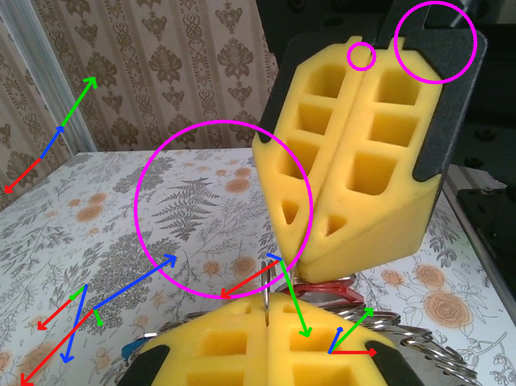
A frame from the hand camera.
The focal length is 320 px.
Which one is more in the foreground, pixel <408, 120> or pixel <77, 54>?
Pixel <408, 120>
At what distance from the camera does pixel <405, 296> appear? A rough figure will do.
31 centimetres
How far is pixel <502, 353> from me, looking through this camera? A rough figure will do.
26 centimetres
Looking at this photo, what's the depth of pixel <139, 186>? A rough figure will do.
55 centimetres
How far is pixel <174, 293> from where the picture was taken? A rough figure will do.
35 centimetres
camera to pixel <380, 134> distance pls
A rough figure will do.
8 centimetres
